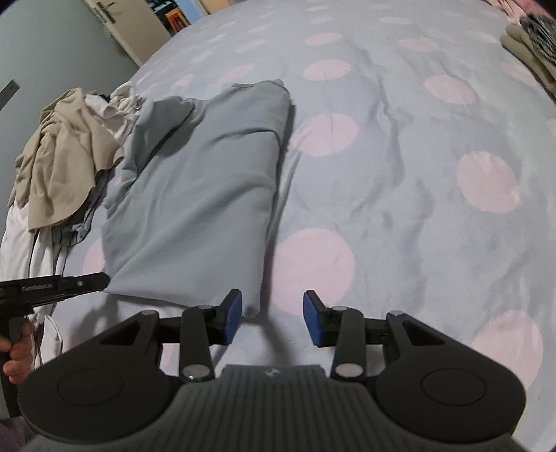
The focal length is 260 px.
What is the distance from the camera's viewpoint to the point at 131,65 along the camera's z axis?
143.6cm

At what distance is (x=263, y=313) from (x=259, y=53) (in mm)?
486

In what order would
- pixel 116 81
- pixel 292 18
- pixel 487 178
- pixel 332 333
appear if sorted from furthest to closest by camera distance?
1. pixel 116 81
2. pixel 292 18
3. pixel 487 178
4. pixel 332 333

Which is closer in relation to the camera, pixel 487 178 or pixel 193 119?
pixel 487 178

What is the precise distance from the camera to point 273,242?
21.6 cm

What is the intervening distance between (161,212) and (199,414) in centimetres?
24.6

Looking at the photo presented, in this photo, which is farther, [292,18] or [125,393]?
[292,18]

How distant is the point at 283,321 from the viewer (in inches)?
7.29

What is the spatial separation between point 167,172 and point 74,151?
25.3cm

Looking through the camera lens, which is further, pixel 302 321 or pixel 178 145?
pixel 178 145

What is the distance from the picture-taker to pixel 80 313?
0.949ft

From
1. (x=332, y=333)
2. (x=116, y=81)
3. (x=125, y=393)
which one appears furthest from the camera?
(x=116, y=81)

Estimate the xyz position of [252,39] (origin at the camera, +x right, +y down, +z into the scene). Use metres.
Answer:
(-0.048, -0.472, 0.496)

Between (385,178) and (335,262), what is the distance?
88 mm

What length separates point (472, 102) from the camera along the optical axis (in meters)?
0.208

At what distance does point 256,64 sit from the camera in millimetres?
403

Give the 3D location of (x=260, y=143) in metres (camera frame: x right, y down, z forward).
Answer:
(-0.012, -0.089, 0.239)

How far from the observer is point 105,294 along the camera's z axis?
279 millimetres

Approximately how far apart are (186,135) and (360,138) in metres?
0.201

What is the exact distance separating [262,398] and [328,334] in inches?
2.02

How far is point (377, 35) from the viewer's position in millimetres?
335

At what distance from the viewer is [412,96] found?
0.793 feet

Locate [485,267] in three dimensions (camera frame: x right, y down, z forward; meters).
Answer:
(0.158, 0.023, 0.145)
